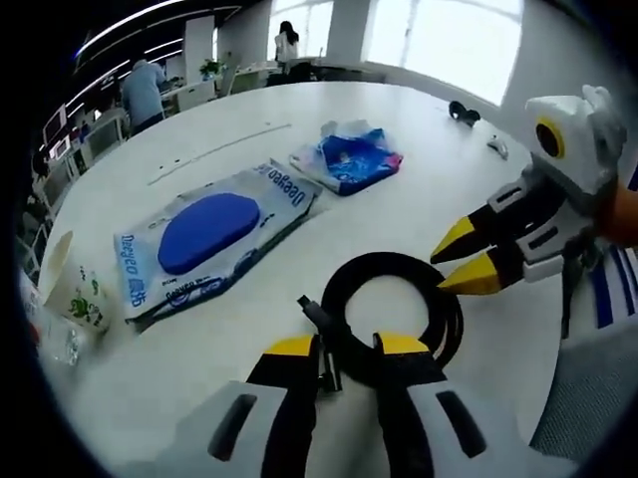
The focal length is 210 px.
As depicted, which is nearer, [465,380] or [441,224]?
[465,380]

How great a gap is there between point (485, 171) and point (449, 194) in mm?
210

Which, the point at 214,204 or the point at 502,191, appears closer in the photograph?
the point at 502,191

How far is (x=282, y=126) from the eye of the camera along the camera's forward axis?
359 millimetres

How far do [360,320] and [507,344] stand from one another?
0.481 ft

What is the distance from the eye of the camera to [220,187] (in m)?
0.206

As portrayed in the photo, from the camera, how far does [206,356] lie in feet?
0.362

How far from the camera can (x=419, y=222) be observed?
21.6cm

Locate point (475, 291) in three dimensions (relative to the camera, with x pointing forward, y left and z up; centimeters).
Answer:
(12.0, -9.3, -3.1)

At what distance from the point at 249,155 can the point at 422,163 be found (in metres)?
0.274

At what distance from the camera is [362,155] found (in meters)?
0.270

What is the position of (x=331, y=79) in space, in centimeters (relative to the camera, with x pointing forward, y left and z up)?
(198.6, 8.7, 202.4)

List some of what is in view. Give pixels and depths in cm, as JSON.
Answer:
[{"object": "table", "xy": [419, 189], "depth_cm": 25.9}]

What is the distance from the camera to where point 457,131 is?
0.530 meters

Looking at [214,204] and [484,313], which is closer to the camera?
[484,313]

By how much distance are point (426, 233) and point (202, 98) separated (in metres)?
3.098

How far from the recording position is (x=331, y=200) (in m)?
0.223

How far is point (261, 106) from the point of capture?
0.477m
